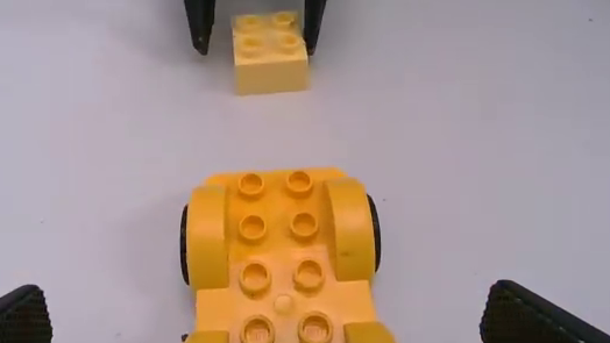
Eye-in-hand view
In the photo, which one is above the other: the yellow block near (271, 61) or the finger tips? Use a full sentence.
In the photo, the yellow block near (271, 61) is above the finger tips.
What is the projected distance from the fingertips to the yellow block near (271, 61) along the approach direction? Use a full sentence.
The fingertips would draw level with the yellow block near (271, 61) after a forward move of 12.2 centimetres.
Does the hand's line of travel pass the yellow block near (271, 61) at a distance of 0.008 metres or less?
Nope.
